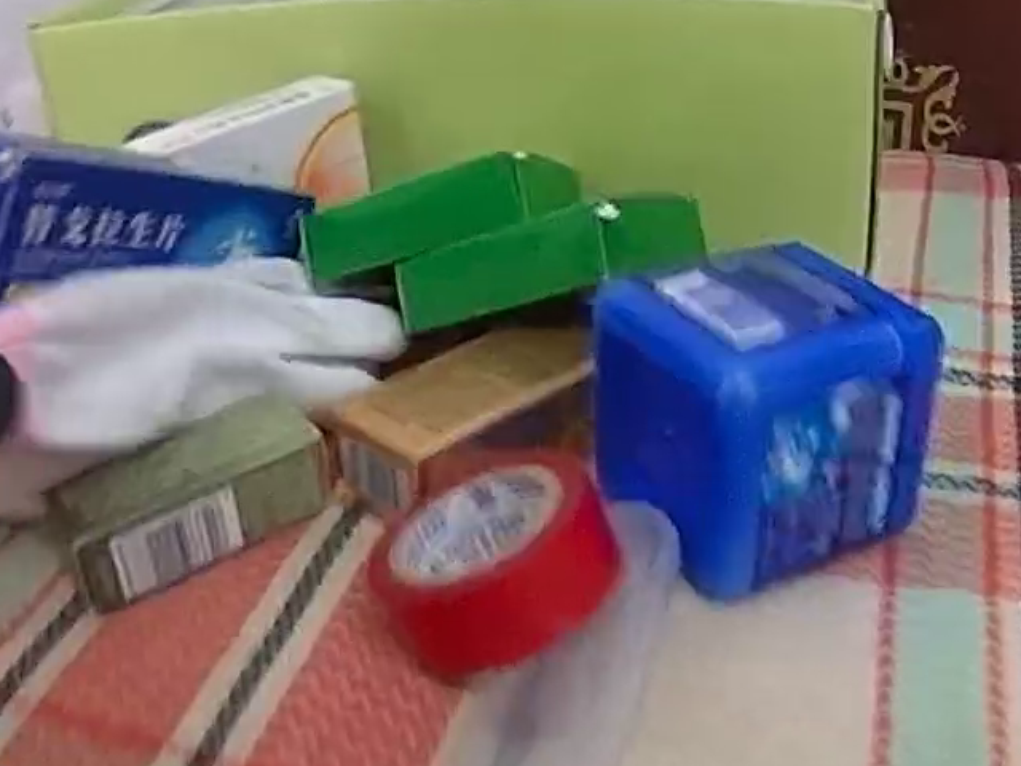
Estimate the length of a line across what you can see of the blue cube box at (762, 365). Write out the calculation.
Physical size ≈ 7.1 cm
Edges: (741, 251), (802, 574)
Size in pixels = sqrt((802 - 741)^2 + (574 - 251)^2) = 329 px
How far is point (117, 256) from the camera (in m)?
0.256
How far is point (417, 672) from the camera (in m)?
0.230
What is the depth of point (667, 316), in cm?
23.4
